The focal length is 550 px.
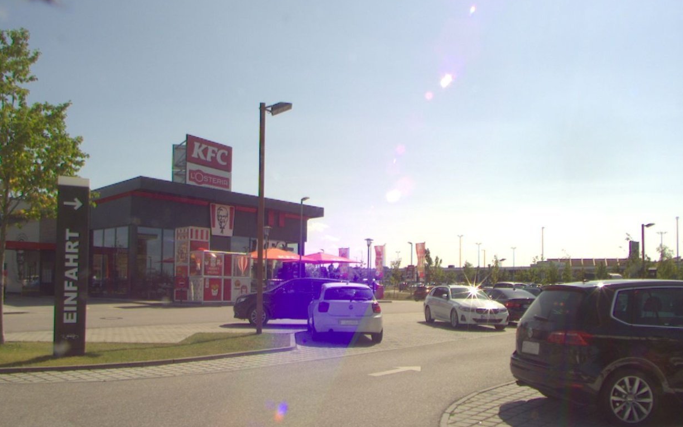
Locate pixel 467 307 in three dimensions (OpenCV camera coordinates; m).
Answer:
(4.20, 3.01, 18.12)

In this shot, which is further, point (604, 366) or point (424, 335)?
point (424, 335)

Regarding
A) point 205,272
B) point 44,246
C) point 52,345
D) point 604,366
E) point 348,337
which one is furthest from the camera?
point 44,246

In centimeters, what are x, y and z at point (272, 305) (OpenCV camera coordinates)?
(-229, 293, 1788)

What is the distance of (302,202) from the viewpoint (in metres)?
32.4

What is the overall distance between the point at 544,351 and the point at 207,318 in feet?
52.9

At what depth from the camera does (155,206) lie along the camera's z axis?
32212 millimetres

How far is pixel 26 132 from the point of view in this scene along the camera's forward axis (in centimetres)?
1083

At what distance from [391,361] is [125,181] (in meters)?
25.1

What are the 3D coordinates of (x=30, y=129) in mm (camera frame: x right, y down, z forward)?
(-5915, -1508, 10506)

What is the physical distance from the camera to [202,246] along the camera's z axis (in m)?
28.1

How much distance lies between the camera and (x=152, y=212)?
105 feet

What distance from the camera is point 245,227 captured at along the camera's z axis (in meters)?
37.4

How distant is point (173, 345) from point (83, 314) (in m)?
2.69

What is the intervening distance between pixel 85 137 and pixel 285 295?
335 inches

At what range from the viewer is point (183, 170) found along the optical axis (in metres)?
77.4

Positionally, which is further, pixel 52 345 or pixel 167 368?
pixel 52 345

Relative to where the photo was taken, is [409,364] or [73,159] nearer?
[409,364]

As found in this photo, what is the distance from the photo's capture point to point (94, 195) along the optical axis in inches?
445

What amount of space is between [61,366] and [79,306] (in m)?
1.29

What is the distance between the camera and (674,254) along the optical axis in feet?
231

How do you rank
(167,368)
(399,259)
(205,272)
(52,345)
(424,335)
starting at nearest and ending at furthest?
(167,368) < (52,345) < (424,335) < (205,272) < (399,259)

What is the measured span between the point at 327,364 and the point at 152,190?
2450 cm
